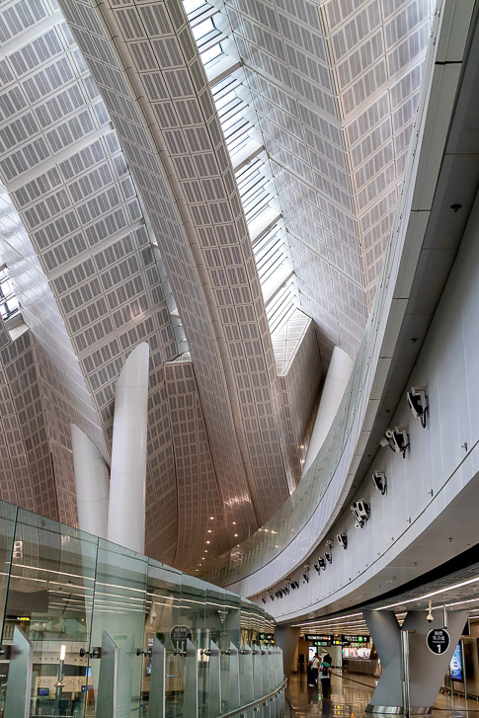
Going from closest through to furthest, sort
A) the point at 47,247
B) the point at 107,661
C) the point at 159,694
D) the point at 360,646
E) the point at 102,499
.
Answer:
the point at 107,661, the point at 159,694, the point at 47,247, the point at 102,499, the point at 360,646

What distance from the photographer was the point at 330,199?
2449 cm

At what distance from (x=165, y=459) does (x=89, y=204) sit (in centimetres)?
1535

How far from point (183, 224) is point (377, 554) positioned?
50.1ft

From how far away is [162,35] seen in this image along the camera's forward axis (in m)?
18.8

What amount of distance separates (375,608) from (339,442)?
1148 centimetres

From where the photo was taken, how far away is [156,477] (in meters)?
35.9

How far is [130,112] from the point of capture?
21.1m

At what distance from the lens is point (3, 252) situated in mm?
25796

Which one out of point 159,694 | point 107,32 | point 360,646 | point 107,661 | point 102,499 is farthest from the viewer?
point 360,646

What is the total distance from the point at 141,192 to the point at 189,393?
1240cm

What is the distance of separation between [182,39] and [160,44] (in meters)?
0.60

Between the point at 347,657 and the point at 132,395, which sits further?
the point at 347,657

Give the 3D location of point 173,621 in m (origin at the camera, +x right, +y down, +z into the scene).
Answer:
(-0.59, 2.35, 6.59)

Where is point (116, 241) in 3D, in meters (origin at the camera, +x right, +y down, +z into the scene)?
(-4.38, -4.17, 26.15)

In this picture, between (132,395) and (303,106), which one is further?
(132,395)

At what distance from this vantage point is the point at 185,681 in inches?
267

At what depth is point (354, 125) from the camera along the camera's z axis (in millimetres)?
21142

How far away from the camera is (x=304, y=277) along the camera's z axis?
108ft

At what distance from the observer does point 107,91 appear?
68.2 feet

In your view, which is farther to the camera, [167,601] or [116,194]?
[116,194]

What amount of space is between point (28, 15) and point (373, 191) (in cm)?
1121

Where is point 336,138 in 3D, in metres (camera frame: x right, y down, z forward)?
(2.85, -6.48, 21.58)
